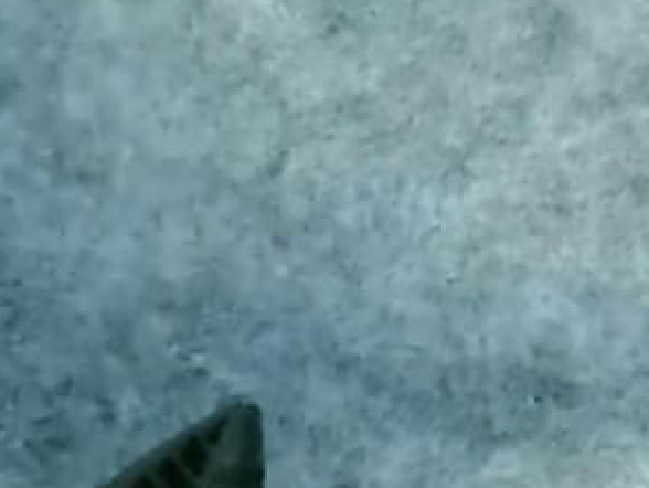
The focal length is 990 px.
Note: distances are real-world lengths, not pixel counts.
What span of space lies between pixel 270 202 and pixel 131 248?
2.1 centimetres

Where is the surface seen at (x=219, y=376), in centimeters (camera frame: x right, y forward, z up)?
(-1.5, 13.9, -1.9)

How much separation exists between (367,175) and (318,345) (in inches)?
1.03

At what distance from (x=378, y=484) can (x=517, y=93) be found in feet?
0.200

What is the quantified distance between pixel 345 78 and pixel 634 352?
0.058 meters

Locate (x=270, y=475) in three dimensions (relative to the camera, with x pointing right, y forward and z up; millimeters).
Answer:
(-7, 137, -32)

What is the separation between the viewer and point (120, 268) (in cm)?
14.3

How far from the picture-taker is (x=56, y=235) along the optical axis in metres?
0.144

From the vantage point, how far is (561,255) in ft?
0.473

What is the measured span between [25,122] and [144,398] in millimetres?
44

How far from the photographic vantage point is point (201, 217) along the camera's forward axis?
14.5 cm

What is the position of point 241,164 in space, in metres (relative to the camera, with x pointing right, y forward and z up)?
(-0.012, 0.146, 0.012)

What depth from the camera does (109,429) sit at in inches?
5.42

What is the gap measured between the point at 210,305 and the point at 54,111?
37 millimetres

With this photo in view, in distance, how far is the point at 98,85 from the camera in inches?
5.86

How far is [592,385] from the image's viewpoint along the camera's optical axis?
14.0 cm

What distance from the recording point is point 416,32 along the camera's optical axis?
0.151m

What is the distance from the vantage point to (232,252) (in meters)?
0.144
